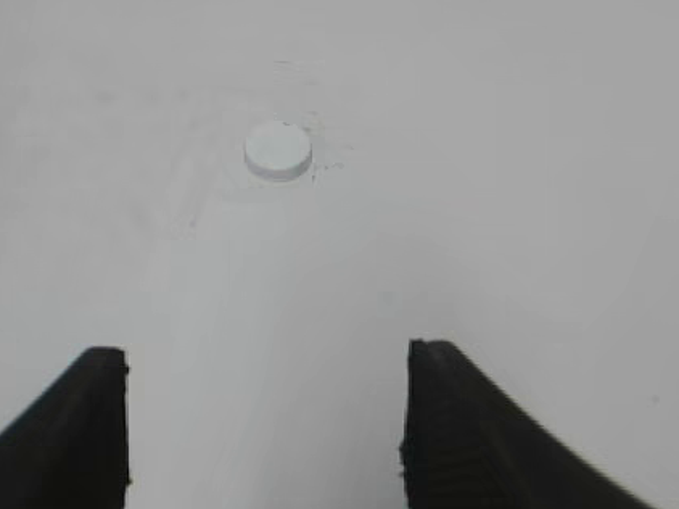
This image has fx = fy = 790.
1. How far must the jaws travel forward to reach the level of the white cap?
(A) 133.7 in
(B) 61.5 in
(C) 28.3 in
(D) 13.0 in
D
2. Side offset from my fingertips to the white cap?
0.4 in to the right
